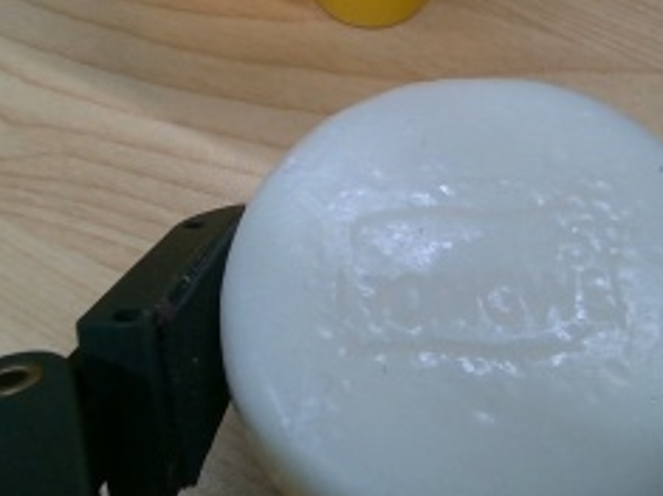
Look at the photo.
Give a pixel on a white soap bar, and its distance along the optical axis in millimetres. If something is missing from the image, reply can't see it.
[486, 319], 64 mm
